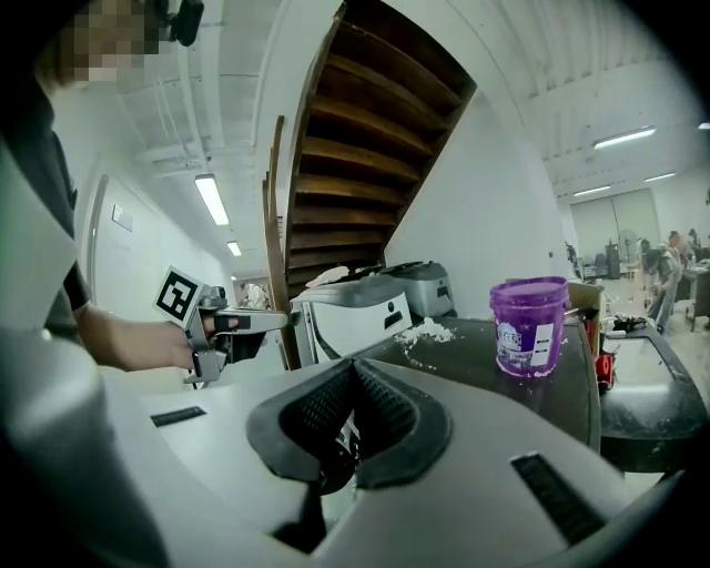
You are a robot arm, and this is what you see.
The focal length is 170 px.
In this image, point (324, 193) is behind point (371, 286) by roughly 42.0 cm.
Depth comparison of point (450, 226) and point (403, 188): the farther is point (403, 188).
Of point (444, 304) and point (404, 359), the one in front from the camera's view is point (404, 359).
